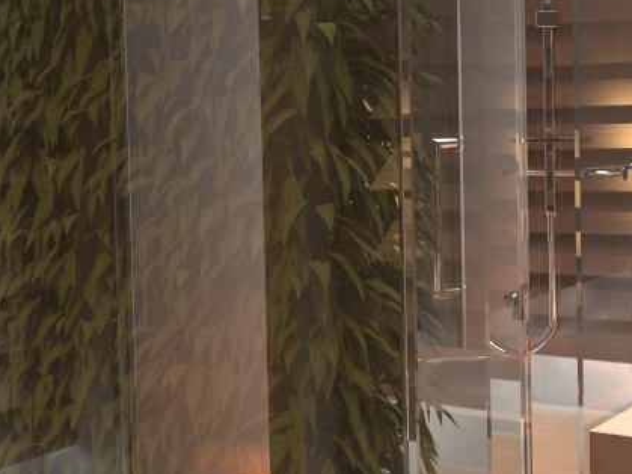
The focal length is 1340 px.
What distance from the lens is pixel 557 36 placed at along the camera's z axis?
4.49m

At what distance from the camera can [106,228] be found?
2012mm

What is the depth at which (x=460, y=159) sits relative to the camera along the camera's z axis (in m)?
1.83

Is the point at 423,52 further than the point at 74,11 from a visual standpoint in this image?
No

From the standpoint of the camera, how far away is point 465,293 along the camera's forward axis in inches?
73.0

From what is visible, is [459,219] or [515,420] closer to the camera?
[459,219]

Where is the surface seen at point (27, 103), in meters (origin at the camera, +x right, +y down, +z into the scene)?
(-0.45, -0.21, 2.08)

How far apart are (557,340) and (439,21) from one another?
2977mm

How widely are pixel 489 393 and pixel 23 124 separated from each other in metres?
0.83

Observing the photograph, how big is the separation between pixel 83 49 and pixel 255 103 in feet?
1.08

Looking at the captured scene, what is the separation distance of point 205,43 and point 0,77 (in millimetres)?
417

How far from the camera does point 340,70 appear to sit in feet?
5.78

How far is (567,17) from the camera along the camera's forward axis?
447 centimetres

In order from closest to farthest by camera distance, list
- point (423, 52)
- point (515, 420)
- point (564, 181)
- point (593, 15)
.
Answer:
1. point (423, 52)
2. point (515, 420)
3. point (593, 15)
4. point (564, 181)

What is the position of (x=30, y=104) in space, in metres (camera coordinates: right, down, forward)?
(-0.45, -0.21, 2.07)

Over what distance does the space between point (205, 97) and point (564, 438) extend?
3.04 metres

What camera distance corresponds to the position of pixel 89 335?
2.05m

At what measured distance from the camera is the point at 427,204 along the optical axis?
1.76m

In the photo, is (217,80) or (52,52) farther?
(52,52)

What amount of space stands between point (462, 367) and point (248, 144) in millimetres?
423

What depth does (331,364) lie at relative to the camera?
71.5 inches

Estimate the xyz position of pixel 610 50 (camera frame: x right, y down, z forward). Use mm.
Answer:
(804, -513, 3722)

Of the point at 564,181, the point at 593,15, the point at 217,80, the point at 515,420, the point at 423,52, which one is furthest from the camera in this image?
the point at 564,181
